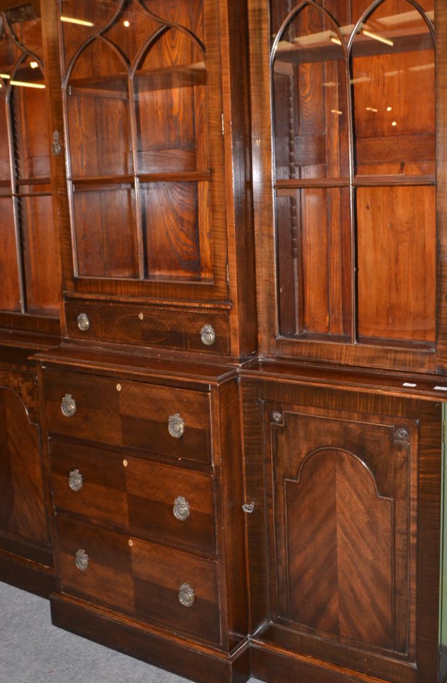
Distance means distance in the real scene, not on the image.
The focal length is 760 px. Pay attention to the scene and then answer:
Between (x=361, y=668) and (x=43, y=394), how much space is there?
1253 millimetres

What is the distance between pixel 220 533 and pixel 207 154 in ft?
3.56

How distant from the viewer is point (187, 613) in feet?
7.52

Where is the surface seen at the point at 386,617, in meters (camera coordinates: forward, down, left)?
(2.09, 0.73, -0.43)

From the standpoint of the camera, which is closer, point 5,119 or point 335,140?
point 335,140

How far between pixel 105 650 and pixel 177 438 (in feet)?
2.65

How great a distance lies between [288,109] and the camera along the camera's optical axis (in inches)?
83.9

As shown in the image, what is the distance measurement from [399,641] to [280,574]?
1.22 feet

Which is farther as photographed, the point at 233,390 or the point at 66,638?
the point at 66,638

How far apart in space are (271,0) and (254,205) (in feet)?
1.80

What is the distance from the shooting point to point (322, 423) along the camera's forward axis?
2.08 metres

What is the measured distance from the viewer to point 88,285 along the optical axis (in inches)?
94.6

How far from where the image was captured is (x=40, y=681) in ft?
7.78

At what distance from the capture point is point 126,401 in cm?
228

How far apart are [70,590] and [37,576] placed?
0.29 m

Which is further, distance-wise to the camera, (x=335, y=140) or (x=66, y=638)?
(x=66, y=638)

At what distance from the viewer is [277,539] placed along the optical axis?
2240 mm

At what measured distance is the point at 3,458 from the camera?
2.87 meters

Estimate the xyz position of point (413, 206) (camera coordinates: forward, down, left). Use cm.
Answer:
(211, -38, -53)

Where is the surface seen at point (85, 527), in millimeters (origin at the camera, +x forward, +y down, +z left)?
(2477, 589, 440)

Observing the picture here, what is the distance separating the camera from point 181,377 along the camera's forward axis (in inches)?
83.5
